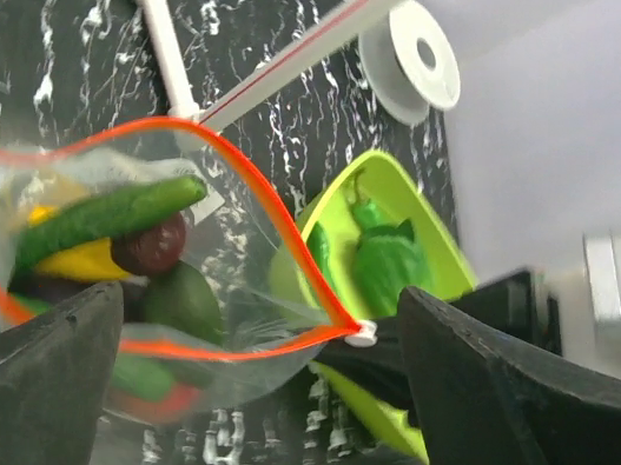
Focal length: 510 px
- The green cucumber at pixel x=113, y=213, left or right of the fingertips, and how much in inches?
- Left 3.3 inches
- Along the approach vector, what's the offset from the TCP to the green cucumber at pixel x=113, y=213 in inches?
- 4.5 inches
